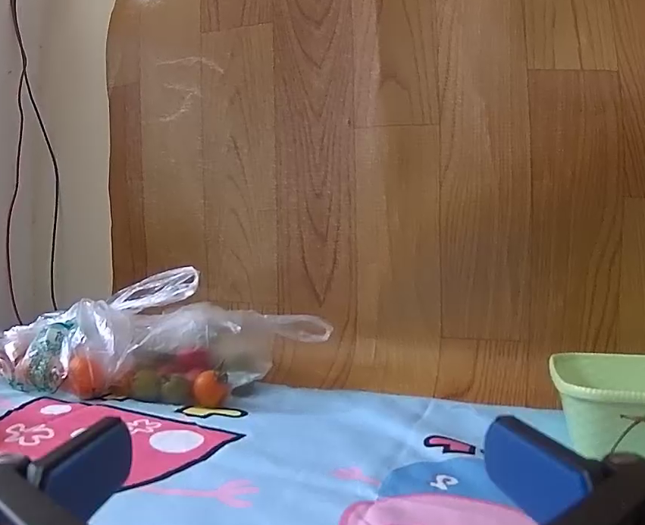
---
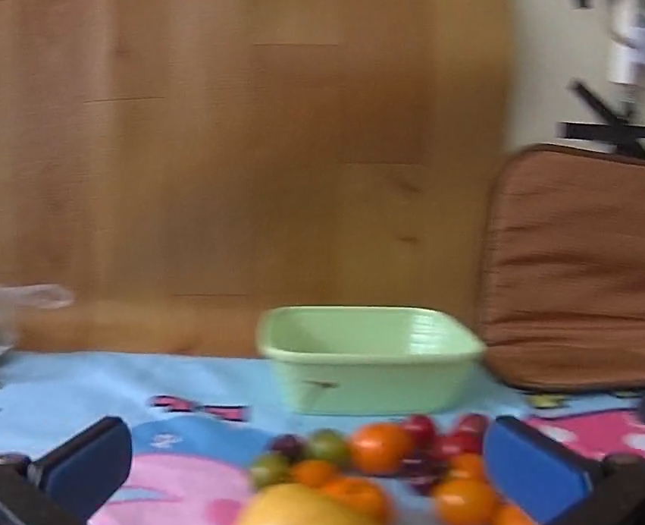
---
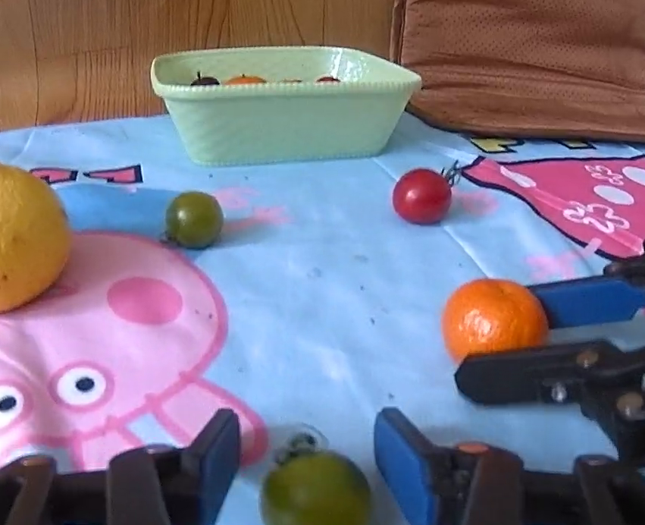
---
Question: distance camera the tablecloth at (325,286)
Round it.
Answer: 24cm

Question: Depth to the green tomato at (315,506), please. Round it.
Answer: 12cm

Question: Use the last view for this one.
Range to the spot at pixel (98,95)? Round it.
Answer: 45cm

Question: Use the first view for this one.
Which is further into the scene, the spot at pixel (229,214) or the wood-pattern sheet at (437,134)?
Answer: the spot at pixel (229,214)

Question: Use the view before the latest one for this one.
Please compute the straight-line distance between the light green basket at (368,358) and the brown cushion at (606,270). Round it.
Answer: 35cm

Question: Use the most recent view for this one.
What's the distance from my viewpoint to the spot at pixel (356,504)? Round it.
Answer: 13cm

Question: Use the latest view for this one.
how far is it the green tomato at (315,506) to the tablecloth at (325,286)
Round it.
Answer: 12cm

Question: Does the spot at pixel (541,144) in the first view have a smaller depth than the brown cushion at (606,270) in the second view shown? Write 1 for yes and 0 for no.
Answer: 1

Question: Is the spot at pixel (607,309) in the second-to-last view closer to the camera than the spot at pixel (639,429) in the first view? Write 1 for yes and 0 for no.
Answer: 0

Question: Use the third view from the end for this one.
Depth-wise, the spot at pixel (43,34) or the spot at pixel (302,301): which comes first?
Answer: the spot at pixel (302,301)

